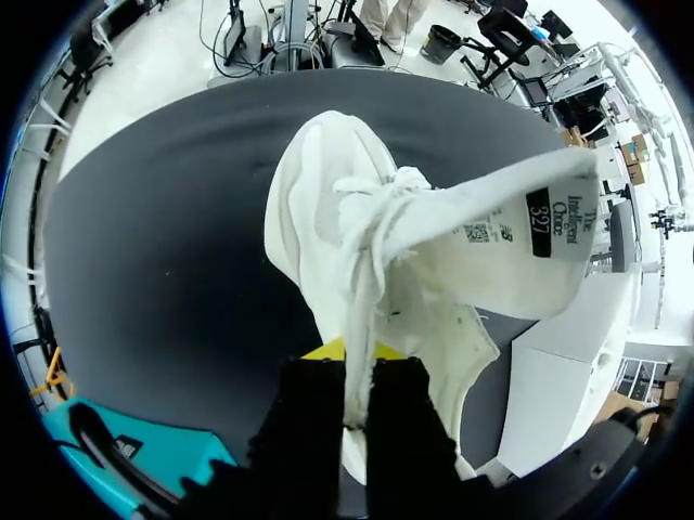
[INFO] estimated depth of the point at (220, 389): 0.178 metres
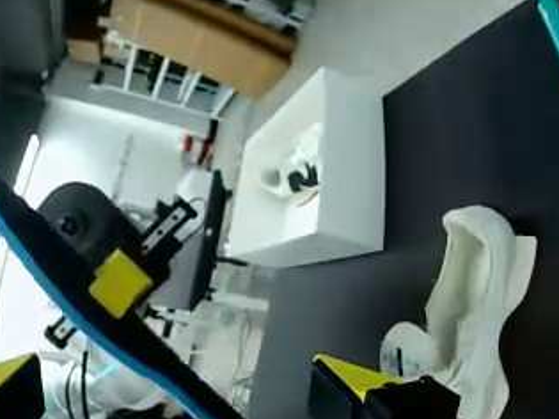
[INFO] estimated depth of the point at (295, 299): 0.819 metres
